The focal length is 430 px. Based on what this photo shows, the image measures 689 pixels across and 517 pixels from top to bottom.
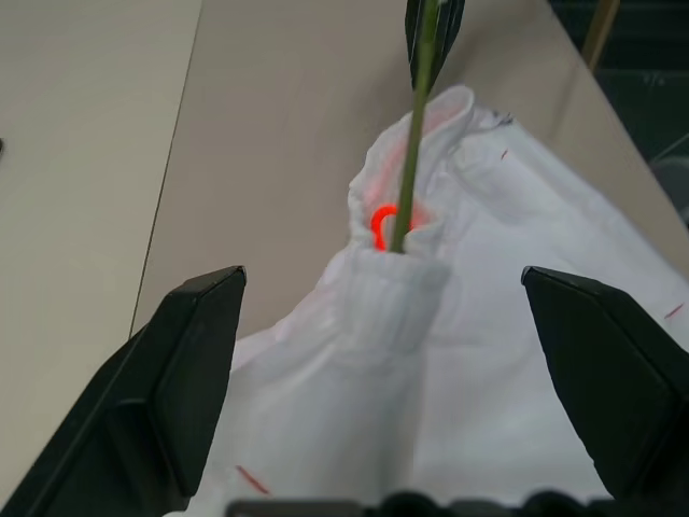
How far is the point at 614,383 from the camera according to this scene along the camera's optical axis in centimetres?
7.0

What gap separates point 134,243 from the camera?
1.045 feet

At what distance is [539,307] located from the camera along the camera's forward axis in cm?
9.6

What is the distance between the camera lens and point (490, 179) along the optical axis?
0.293m

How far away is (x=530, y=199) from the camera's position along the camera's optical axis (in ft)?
0.923

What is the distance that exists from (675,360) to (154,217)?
0.338 metres

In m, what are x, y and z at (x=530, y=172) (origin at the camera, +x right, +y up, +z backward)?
(0.130, 0.062, -0.288)

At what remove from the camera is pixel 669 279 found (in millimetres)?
237

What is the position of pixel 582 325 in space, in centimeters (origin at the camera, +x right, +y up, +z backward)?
(4.6, -1.2, -7.9)

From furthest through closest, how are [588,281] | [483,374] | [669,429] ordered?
[483,374] > [588,281] > [669,429]

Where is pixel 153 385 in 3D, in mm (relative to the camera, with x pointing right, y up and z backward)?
(-27, -18, -60)

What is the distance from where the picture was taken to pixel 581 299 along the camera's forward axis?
0.080m

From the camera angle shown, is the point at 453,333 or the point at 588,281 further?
the point at 453,333

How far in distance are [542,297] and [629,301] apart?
2.1 centimetres

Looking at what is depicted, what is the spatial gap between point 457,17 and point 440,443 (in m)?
0.237

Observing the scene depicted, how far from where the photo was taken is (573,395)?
8.2 centimetres

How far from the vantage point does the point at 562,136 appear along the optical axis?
0.311 m

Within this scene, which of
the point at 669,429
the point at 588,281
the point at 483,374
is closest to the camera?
the point at 669,429

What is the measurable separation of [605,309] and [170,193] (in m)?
0.334

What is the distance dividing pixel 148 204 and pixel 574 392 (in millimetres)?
337

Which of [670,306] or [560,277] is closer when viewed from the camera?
[560,277]

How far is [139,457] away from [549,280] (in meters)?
0.085

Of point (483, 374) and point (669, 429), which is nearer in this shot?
point (669, 429)
